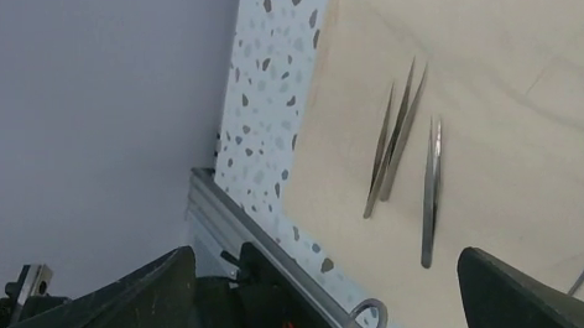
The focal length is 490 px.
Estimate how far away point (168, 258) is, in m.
0.127
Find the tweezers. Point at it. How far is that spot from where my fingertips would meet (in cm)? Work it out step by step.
Where the fingertips would meet: at (326, 255), depth ≈ 14.9 cm
Tweezers: at (436, 130), depth ≈ 40.7 cm
Ahead = object depth − fingertip depth = 40.7 − 14.9 = 25.8 cm
Right of the fingertips ≈ 8.9 cm
Down from the fingertips ≈ -7.3 cm
Total distance = √(ahead² + right² + down²) = √(25.8² + 8.9² + (-7.3)²) = 28.3 cm
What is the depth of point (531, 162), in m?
0.344
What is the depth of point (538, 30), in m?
0.331
